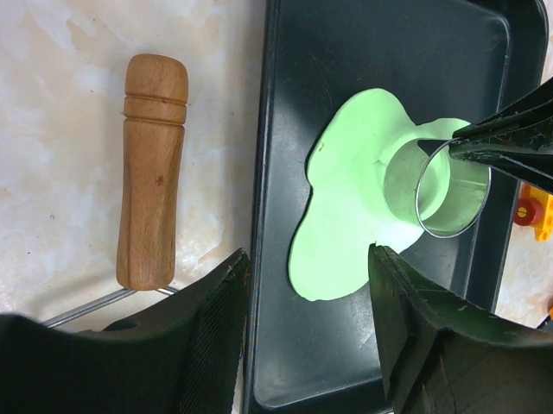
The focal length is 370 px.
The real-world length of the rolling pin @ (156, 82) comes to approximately 4.5 in.
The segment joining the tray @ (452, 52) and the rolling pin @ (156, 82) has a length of 8.7 in.
